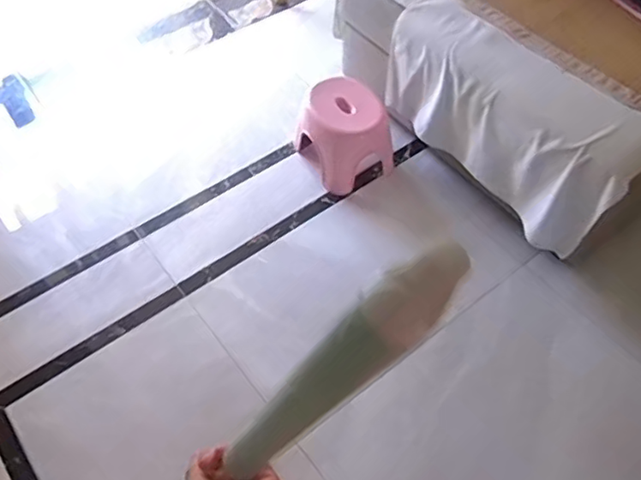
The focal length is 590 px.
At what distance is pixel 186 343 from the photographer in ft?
4.858

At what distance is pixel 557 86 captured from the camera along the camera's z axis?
4.767 ft

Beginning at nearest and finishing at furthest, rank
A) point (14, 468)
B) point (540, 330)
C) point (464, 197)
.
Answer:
1. point (14, 468)
2. point (540, 330)
3. point (464, 197)

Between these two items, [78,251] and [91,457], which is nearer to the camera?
[91,457]

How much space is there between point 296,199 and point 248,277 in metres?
0.325

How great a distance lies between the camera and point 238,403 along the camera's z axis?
1429 millimetres

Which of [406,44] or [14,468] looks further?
[406,44]

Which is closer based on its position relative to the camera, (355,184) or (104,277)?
(104,277)

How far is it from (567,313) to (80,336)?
1222 millimetres

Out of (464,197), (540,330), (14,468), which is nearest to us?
(14,468)

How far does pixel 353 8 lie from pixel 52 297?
1.178 metres

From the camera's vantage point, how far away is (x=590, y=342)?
1.442m

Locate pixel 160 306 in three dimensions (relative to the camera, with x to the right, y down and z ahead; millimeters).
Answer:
(-421, 175, 1564)

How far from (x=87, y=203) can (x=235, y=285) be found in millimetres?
606

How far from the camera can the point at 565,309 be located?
1.481 m

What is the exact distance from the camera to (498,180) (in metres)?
1.633

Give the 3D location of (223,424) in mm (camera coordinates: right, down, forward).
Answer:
(-230, 437, 1405)

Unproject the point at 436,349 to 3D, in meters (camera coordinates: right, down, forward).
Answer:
(0.289, 0.272, 1.480)

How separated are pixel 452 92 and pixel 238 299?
0.783 meters

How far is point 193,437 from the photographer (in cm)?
137.8

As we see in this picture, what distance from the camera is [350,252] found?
64.11 inches

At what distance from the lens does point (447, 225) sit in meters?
1.722

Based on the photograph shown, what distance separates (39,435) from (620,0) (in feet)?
6.028
